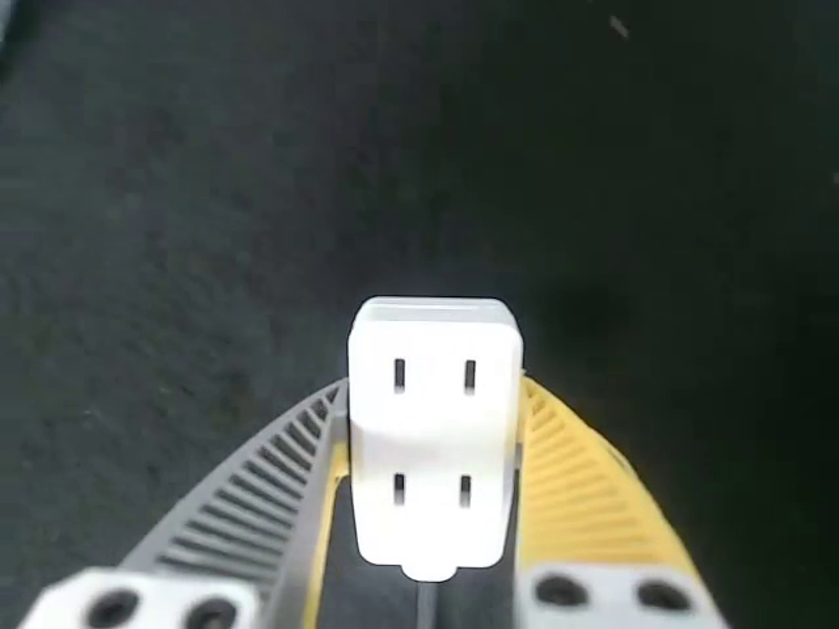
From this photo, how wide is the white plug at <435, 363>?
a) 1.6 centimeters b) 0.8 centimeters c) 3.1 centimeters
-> c) 3.1 centimeters
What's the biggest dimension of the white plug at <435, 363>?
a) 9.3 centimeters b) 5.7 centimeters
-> b) 5.7 centimeters
